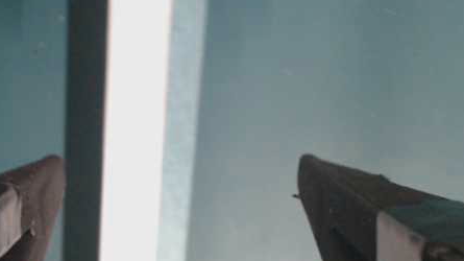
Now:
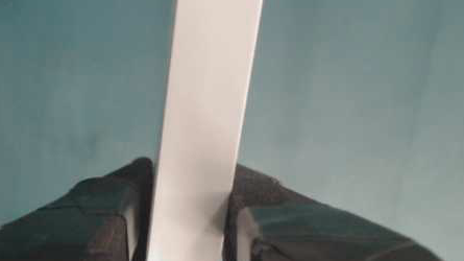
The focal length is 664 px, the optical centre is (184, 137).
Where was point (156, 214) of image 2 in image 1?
moved
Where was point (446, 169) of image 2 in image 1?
out of view
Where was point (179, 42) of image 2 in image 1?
moved
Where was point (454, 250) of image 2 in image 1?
out of view
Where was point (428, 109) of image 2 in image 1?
out of view
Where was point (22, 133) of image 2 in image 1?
out of view
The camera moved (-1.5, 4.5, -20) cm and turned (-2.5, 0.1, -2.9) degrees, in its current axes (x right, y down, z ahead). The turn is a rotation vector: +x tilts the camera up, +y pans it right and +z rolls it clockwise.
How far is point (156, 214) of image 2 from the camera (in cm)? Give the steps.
In image 1: it moved, so can't triangulate
Depth ≈ 12.9 cm
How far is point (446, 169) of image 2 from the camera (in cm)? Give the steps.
In image 1: out of view, so can't triangulate
Depth ≈ 42.6 cm
